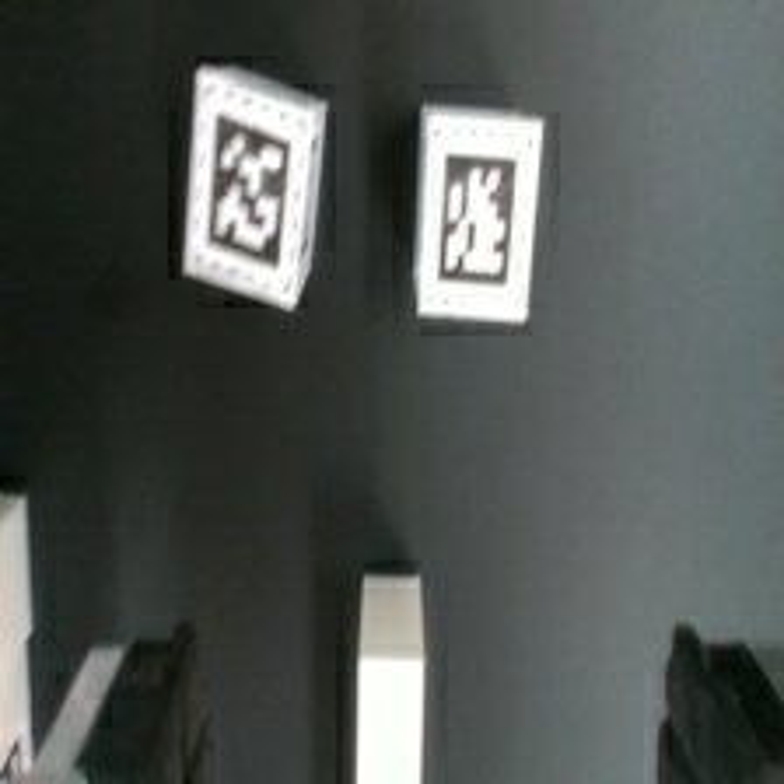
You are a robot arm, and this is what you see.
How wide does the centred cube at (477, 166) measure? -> about 32 mm
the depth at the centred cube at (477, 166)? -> about 152 mm
